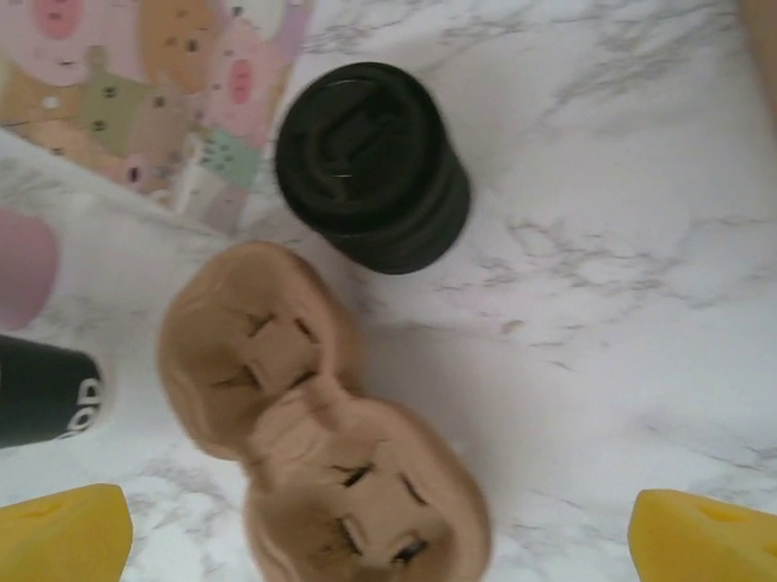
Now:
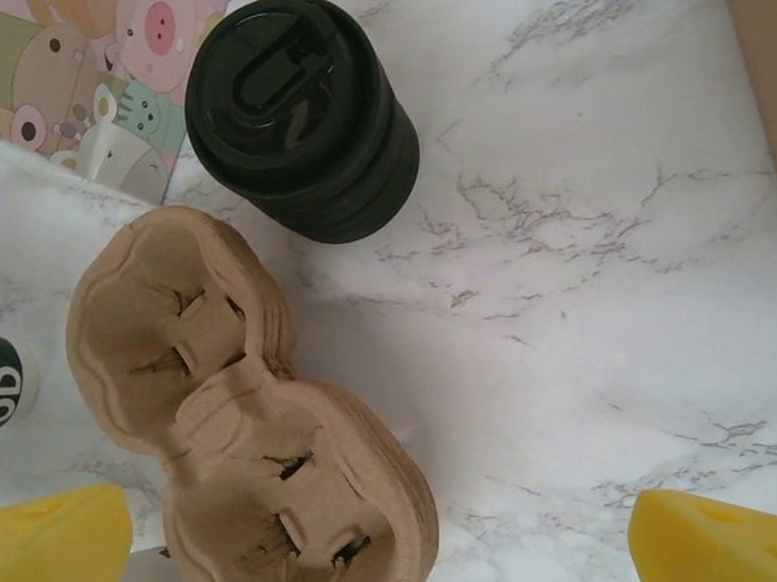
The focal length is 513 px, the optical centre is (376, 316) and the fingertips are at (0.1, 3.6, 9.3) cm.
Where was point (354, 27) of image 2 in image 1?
[426, 95]
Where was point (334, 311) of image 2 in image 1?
[393, 335]
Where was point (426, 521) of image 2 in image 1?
[484, 526]
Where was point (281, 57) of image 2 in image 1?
[361, 118]
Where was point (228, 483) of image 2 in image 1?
[300, 489]
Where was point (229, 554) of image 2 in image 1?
[302, 552]
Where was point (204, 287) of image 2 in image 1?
[276, 312]
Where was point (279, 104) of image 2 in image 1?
[357, 158]
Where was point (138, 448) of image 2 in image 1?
[222, 455]
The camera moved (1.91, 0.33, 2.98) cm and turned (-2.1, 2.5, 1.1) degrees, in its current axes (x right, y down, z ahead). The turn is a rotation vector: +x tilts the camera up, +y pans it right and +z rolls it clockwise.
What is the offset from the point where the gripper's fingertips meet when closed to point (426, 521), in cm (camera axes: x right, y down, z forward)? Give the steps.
Same point in image 1: (484, 526)
Lens distortion: small
With the camera's turn undone = (484, 526) rotated by (2.1, -2.5, -1.1) degrees = (463, 501)
Shift in x = 463 - 426 = 37 px
Pixels from centre = 463 - 376 = 87 px
Depth = (focal length * move right - pixels from centre * move ahead) / shift = (513 * 1.91 - 87 * 2.98) / 37 = (979.83 - 259.26) / 37 = 720.57 / 37 = 19.5 cm
Right of the camera = (x - centre x) * depth / focal length = (426 - 376) * 19.5 / 513 = 1.9 cm
Down from the camera = (y - centre y) * depth / focal length = (521 - 316) * 19.5 / 513 = 7.8 cm
Offset = (right, down, depth) - fingertips = (1.9, 7.8, 19.5) - (0.1, 3.6, 9.3) = (1.8, 4.2, 10.2) cm
Would closing now pinch that exact spot? no
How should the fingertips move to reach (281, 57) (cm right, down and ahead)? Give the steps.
Same point in image 1: (361, 118)
Lens distortion: small
With the camera's turn undone = (361, 118) rotated by (2.1, -2.5, -1.1) degrees = (334, 96)
Shift in x = 334 - 281 = 53 px
Pixels from centre = 334 - 376 = -42 px
Depth = (focal length * move right - pixels from centre * move ahead) / shift = (513 * 1.91 - (-42) * 2.98) / 53 = (979.83 - (-125.16)) / 53 = 1104.99 / 53 = 20.8 cm
Right of the camera = (x - centre x) * depth / focal length = (281 - 376) * 20.8 / 513 = -3.9 cm
Down from the camera = (y - centre y) * depth / focal length = (57 - 316) * 20.8 / 513 = -10.5 cm
Offset = (right, down, depth) - fingertips = (-3.9, -10.5, 20.8) - (0.1, 3.6, 9.3) = (-4.0, -14.1, 11.5) cm
Would closing now pinch that exact spot? no
